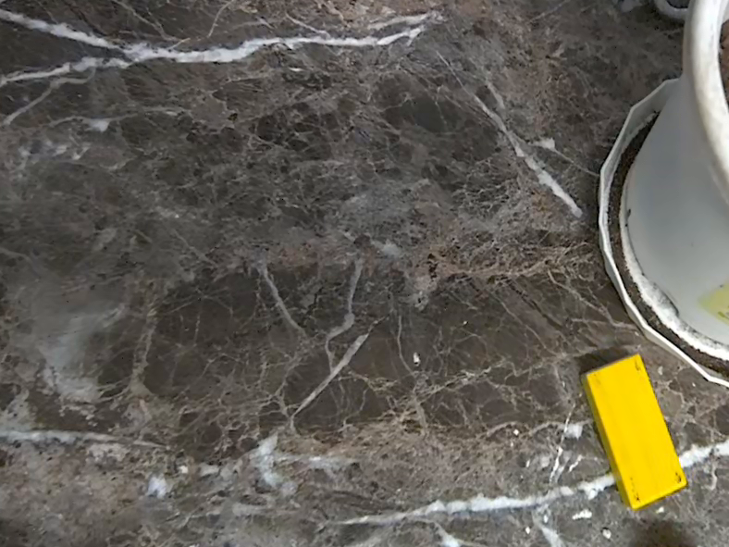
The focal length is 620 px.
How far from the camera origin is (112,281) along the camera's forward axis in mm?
329

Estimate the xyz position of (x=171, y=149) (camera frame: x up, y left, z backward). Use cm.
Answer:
(5.8, 8.8, -34.2)

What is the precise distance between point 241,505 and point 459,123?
0.195m

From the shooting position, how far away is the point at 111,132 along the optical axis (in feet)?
1.139

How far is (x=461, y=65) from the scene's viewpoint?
0.336 metres

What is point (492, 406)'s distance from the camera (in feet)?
0.961

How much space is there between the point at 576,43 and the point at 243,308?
0.219m

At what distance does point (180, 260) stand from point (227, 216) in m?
0.027

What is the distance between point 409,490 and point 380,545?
0.077 ft

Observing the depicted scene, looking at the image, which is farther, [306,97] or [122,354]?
[306,97]

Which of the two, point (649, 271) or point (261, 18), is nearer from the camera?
point (649, 271)

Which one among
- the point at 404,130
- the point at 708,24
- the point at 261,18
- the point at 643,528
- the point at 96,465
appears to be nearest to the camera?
the point at 708,24

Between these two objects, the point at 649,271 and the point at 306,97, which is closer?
the point at 649,271

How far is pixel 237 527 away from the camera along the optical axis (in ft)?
0.975

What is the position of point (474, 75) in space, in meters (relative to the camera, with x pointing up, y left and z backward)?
(0.102, -0.060, -0.334)

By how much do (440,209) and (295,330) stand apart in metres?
0.087

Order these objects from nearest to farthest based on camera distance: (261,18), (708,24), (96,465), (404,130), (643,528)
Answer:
(708,24), (643,528), (96,465), (404,130), (261,18)

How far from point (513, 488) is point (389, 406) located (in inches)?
2.63

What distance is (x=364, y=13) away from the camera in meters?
0.350

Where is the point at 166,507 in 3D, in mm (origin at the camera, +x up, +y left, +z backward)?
(-90, 76, -303)

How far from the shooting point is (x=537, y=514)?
280mm

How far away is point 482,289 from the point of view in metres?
0.306

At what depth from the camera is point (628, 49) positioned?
0.327m
